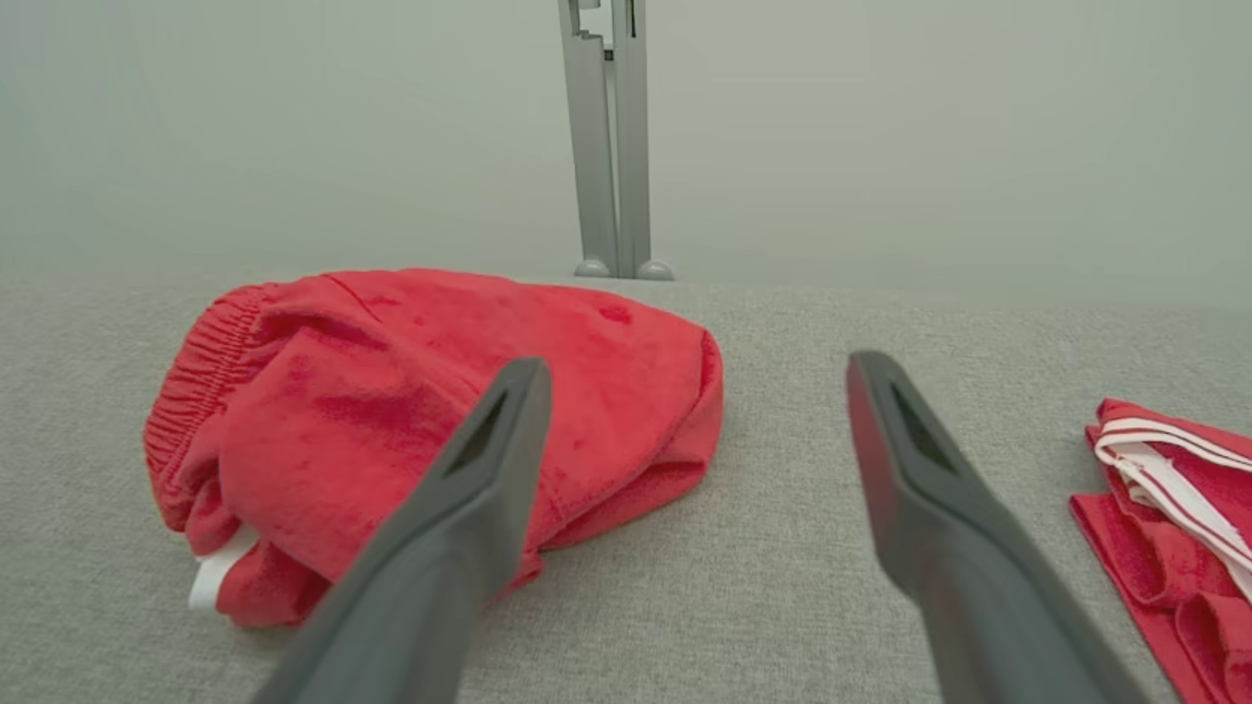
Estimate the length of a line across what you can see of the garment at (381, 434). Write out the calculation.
Actual span ≈ 19.9 cm
Edges: (151, 475), (720, 376)
Span in pixels = √((720 - 151)² + (475 - 376)²) = 578 px
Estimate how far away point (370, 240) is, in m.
0.828
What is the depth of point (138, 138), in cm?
80.6
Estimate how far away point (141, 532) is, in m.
0.280
